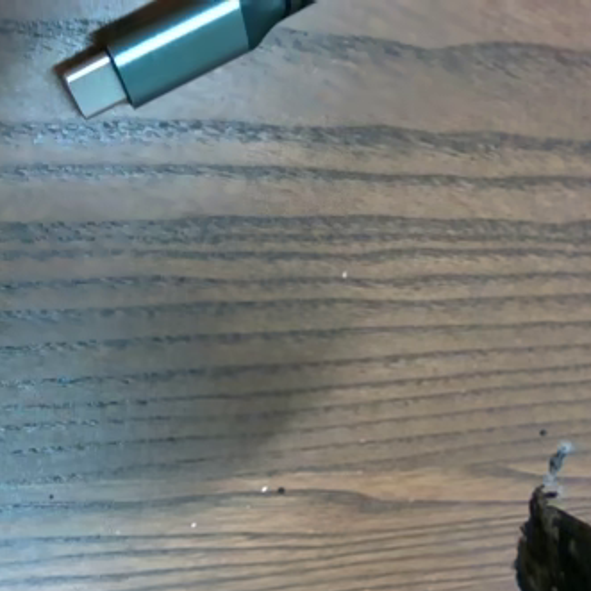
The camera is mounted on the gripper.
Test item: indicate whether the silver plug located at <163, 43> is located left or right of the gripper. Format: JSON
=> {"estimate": "left"}
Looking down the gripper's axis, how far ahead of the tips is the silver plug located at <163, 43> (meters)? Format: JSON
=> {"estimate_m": 0.024}
